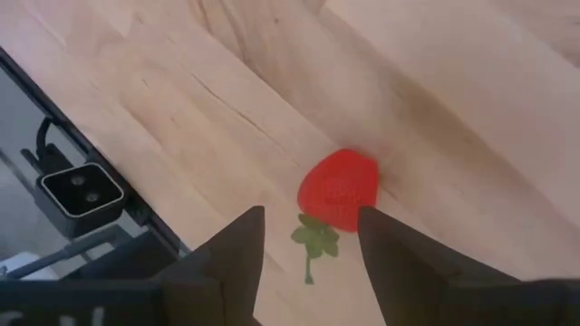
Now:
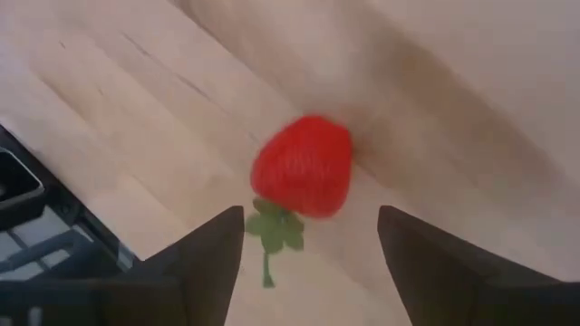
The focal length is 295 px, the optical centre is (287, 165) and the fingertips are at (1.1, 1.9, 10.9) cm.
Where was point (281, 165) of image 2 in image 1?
[323, 189]
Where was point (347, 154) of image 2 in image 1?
[374, 180]
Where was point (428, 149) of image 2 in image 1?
[439, 178]
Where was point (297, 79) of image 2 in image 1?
[335, 119]
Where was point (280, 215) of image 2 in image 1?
[320, 228]
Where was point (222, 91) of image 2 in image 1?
[273, 126]
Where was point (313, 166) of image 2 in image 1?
[348, 191]
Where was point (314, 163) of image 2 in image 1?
[349, 188]
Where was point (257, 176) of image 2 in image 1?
[303, 196]
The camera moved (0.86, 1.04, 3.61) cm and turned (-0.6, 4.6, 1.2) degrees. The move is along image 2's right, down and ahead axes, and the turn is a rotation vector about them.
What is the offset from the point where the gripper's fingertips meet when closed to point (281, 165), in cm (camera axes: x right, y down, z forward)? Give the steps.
In image 1: (323, 189)
Lens distortion: small
With the camera's turn undone = (323, 189) rotated by (0.6, -4.6, -1.2) degrees = (300, 185)
Disparity in y = 185 − 165 = 20 px
Pixels from centre = 185 − 165 = 20 px
Depth = (focal length × move down − pixels from centre × move ahead) ÷ disparity = (295 × 1.04 − 20 × 3.61) ÷ 20 = (306.8 − 72.2) ÷ 20 = 234.6 ÷ 20 = 11.7 cm
Right of the camera = (x − centre x) × depth ÷ focal length = (281 − 287) × 11.7 ÷ 295 = -0.2 cm
Down from the camera = (y − centre y) × depth ÷ focal length = (165 − 165) × 11.7 ÷ 295 = 0.0 cm
From the fingertips = (right, down, depth) − fingertips = (-0.2, 0.0, 11.7) − (1.1, 1.9, 10.9) = (-1.3, -1.9, 0.8) cm
If I closed now, would that point be between the fingertips? maybe
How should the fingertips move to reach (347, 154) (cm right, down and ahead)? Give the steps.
In image 1: (374, 180)
Lens distortion: small
With the camera's turn undone = (374, 180) rotated by (0.6, -4.6, -1.2) degrees = (349, 175)
Disparity in y = 175 − 154 = 21 px
Pixels from centre = 175 − 165 = 10 px
Depth = (focal length × move down − pixels from centre × move ahead) ÷ disparity = (295 × 1.04 − 10 × 3.61) ÷ 21 = (306.8 − 36.1) ÷ 21 = 270.7 ÷ 21 = 12.9 cm
Right of the camera = (x − centre x) × depth ÷ focal length = (347 − 287) × 12.9 ÷ 295 = 2.6 cm
Down from the camera = (y − centre y) × depth ÷ focal length = (154 − 165) × 12.9 ÷ 295 = -0.5 cm
From the fingertips = (right, down, depth) − fingertips = (2.6, -0.5, 12.9) − (1.1, 1.9, 10.9) = (1.5, -2.4, 2.0) cm
If I closed now, would that point be between the fingertips? no
